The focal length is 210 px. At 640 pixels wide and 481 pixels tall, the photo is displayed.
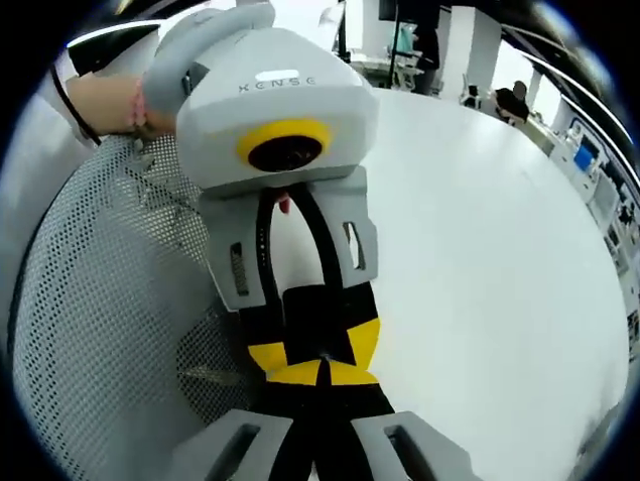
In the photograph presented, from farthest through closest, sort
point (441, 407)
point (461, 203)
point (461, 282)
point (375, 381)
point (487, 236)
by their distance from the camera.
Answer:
1. point (461, 203)
2. point (487, 236)
3. point (461, 282)
4. point (441, 407)
5. point (375, 381)

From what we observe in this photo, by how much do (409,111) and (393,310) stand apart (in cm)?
51.2

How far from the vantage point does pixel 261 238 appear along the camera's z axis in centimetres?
11.4

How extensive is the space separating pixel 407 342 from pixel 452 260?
0.098m

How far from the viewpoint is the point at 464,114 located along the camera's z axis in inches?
20.16

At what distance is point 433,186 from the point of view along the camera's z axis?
255 millimetres

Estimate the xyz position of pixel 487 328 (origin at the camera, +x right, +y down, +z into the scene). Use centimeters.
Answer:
(15.9, 7.9, 14.2)

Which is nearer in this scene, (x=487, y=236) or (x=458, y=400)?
(x=458, y=400)

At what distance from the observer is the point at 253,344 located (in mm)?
116

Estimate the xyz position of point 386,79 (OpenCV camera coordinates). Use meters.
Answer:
(0.636, -1.591, 1.561)

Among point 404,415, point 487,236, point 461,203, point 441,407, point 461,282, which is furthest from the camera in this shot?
point 461,203

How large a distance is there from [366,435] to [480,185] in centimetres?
36.5

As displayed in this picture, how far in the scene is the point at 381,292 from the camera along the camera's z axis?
17.1cm

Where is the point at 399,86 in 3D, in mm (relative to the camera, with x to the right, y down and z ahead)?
(748, -1495, 1537)

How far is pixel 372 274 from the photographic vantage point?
0.122m

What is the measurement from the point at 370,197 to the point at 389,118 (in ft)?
0.938

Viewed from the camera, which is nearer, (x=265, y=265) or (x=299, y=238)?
(x=265, y=265)

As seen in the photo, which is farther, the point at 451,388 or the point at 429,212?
the point at 429,212

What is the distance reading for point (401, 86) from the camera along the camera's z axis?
1.520 m

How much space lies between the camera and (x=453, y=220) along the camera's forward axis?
0.219 meters

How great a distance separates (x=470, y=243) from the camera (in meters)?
0.199

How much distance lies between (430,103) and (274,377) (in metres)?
0.785

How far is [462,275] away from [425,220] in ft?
0.244
